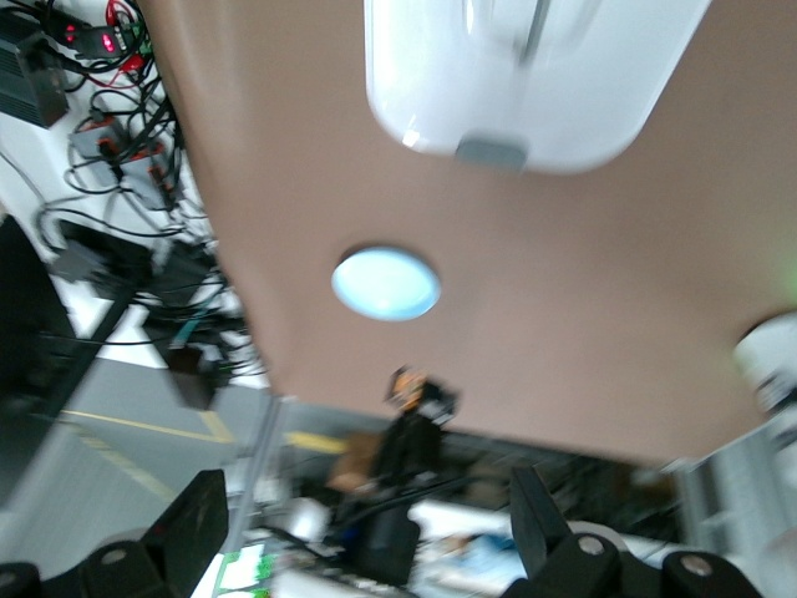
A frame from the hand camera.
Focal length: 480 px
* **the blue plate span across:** 7.9 inches
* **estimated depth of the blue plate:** 34.7 inches
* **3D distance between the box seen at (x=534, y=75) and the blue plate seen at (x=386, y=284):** 21.3 inches
